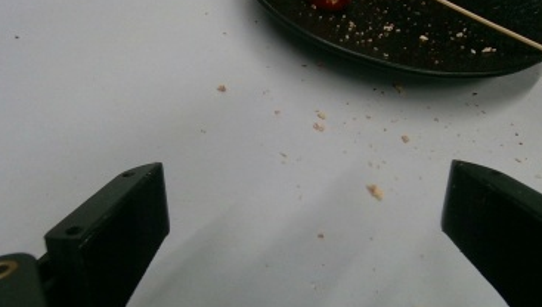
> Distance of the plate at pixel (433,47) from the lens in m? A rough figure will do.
roughly 0.18m
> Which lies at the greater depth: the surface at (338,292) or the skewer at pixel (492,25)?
the skewer at pixel (492,25)
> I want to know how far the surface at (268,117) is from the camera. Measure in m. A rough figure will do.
roughly 0.16m
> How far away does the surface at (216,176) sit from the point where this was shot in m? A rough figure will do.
roughly 0.14m
